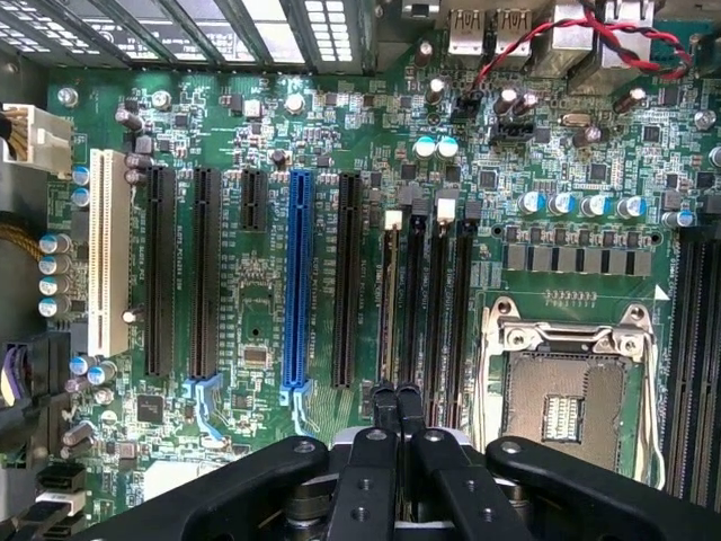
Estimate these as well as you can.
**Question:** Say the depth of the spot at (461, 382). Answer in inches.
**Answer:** 7.5 inches

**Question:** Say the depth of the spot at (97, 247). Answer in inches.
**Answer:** 7.1 inches

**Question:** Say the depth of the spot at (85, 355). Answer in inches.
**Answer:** 7.7 inches

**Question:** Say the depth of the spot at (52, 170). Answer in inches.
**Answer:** 7.3 inches

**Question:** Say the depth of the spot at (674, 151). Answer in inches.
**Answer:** 7.2 inches

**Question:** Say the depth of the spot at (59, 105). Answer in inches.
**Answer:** 7.6 inches

